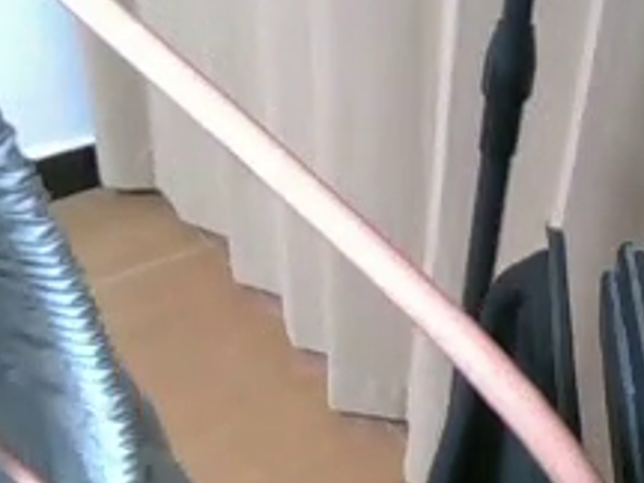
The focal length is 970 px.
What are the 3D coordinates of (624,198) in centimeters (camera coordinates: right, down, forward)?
(25.2, -3.7, 78.5)

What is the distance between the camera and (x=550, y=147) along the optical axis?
886mm

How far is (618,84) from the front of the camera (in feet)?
2.428

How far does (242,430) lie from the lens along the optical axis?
4.894ft

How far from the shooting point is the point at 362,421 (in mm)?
1470

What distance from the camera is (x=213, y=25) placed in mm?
1214

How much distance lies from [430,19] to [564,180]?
0.206 m

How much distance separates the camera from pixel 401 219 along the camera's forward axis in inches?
43.79

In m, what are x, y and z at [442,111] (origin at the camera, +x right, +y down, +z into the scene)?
(0.118, -0.124, 0.941)

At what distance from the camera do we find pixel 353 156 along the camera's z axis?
1077mm

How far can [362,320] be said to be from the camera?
1.271 m

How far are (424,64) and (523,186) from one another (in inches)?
6.23

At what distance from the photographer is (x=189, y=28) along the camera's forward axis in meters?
1.330

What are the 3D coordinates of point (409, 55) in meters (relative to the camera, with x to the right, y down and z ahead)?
(0.090, -0.182, 0.975)
